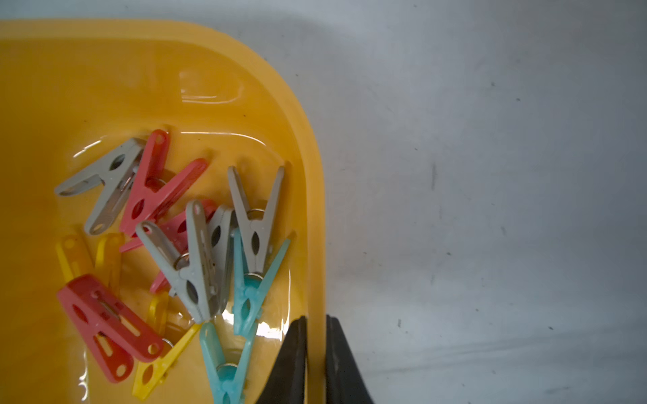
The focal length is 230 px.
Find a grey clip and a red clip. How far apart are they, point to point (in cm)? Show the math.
Grey clip: pixel (111, 171), depth ≈ 12.5 cm
Red clip: pixel (97, 312), depth ≈ 11.7 cm
Gap in the image plane ≈ 6.9 cm
Depth gap = 12.5 − 11.7 = 0.8 cm
Distance = √(gap in the image plane² + depth gap²) = √(6.9² + 0.8²) = 6.9 cm
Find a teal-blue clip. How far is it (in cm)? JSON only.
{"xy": [225, 375], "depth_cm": 13.0}
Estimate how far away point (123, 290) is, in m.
0.135
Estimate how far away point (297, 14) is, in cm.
13.0
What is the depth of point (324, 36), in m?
0.131
